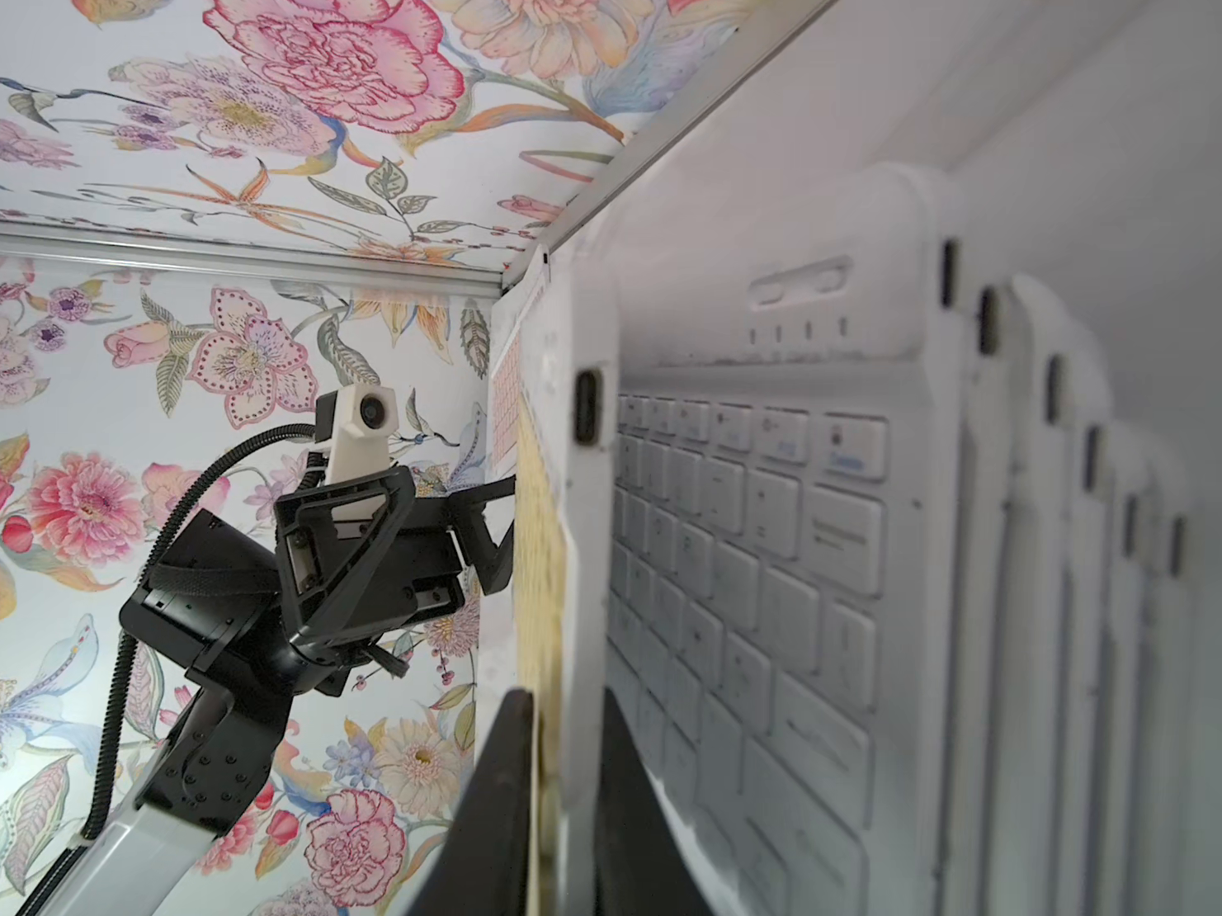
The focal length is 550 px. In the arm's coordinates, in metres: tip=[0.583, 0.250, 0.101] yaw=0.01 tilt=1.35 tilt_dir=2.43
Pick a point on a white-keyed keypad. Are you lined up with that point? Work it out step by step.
White-keyed keypad: pixel (739, 548)
Going straight down, the gripper lands at: (771, 706)
Offset right in the picture ≈ -0.007 m
Offset up in the picture ≈ 0.028 m
Picture right, in the arm's axes = (cos(yaw), sin(yaw)) = (cos(0.01), sin(0.01)) = (1.000, 0.010)
Picture up, in the arm's axes = (-sin(yaw), cos(yaw)) = (-0.010, 1.000)
Move = offset right * picture right + offset up * picture up = -0.007 * (1.000, 0.010) + 0.028 * (-0.010, 1.000) = (-0.007, 0.028) m
Target = tip + move = (0.583, 0.250) + (-0.007, 0.028) = (0.576, 0.278) m
Distance to move = sqrt((-0.007)^2 + 0.028^2) = 0.029 m
Lined up (within 0.02 m)? 0.029 >= 0.02, so no
